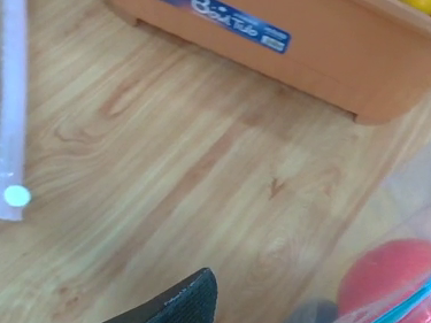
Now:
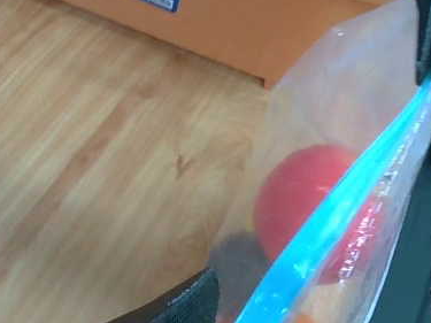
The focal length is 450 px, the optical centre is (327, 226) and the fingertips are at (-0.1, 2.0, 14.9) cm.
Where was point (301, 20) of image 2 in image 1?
[395, 63]
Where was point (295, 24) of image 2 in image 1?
[389, 66]
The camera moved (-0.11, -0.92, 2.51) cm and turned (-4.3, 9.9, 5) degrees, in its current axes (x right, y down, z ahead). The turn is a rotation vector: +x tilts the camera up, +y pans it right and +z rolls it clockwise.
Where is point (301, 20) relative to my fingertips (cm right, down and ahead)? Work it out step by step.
In image 1: (395, 63)
Lens distortion: small
Without the rotation = (395, 63) rotated by (4.3, -9.9, -5) degrees = (301, 23)
Shift in y = 23 - 20 = 3 px, too small to triangulate
Depth by eye: about 34.1 cm
Right of the camera: about -1.9 cm
Down from the camera: about -15.8 cm
From the fingertips = (right, down, depth) - fingertips = (-1.9, -15.8, 34.1) - (-0.1, 2.0, 14.9) = (-1.8, -17.8, 19.2) cm
Would closing now pinch that exact spot? no
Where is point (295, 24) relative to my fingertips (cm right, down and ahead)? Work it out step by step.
In image 1: (389, 66)
Lens distortion: small
Without the rotation = (389, 66) rotated by (4.3, -9.9, -5) degrees = (296, 26)
Shift in y = 26 - 24 = 2 px, too small to triangulate
Depth by eye: about 34.6 cm
Right of the camera = (x - centre x) * depth / focal length = (295 - 327) * 34.6 / 450 = -2.5 cm
Down from the camera = (y - centre y) * depth / focal length = (24 - 226) * 34.6 / 450 = -15.5 cm
From the fingertips = (right, down, depth) - fingertips = (-2.5, -15.5, 34.6) - (-0.1, 2.0, 14.9) = (-2.4, -17.5, 19.7) cm
Would closing now pinch that exact spot? no
